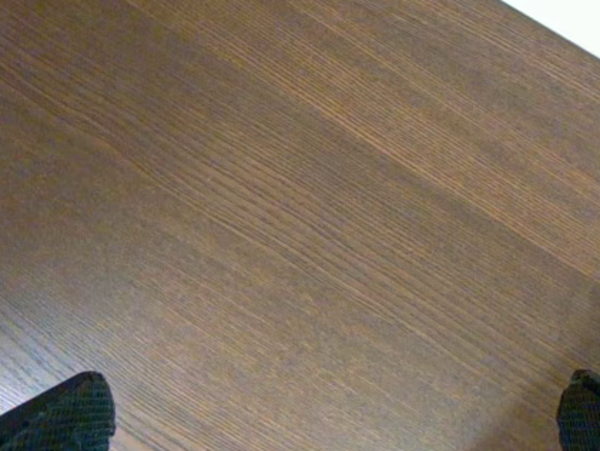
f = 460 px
the spot at 205,396 distance from lens = 13.4 inches
the spot at 469,280 depth value = 13.1 inches
the spot at 137,214 depth value = 14.0 inches
the spot at 503,367 distance from lens = 12.8 inches
lens-to-spot at 158,76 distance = 14.3 inches
depth of the spot at 34,6 = 14.7 inches
